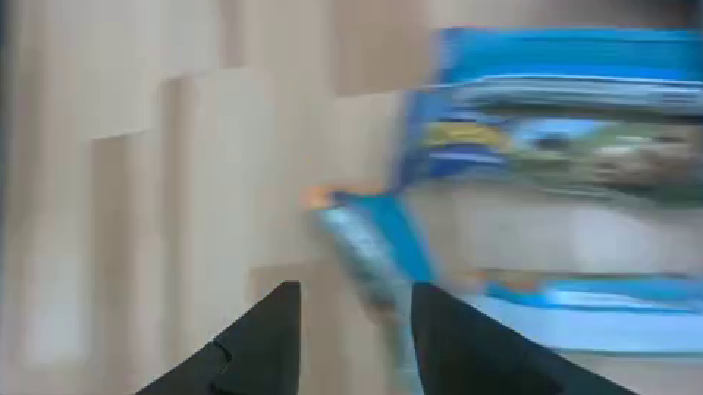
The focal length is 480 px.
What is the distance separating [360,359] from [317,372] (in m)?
0.02

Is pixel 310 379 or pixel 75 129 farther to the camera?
pixel 75 129

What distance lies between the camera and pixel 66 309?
0.22 meters

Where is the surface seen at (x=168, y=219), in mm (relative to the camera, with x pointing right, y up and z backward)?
(-88, -11, -221)

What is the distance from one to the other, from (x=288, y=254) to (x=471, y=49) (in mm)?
115

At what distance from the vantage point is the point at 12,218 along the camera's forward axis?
0.763ft

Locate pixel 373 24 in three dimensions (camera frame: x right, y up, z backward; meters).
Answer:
(0.010, 0.081, -0.228)

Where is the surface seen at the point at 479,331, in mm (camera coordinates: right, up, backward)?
(21, -22, -80)

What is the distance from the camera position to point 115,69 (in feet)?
0.80

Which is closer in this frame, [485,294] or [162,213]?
[485,294]

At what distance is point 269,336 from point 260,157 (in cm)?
15.5

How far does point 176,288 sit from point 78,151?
0.09 m

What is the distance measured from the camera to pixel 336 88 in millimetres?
223

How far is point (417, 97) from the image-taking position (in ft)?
0.65

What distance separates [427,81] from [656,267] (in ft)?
0.38

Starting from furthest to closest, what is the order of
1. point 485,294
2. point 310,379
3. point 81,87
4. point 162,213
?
point 81,87 → point 162,213 → point 310,379 → point 485,294

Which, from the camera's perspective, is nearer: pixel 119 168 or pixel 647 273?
pixel 647 273

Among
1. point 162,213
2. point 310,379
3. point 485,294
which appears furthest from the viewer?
point 162,213

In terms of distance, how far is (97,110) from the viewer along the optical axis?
0.786 ft

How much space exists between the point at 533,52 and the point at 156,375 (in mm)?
210

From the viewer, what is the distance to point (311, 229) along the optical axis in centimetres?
21.0

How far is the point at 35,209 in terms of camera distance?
0.23m

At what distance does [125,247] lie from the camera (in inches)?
8.68
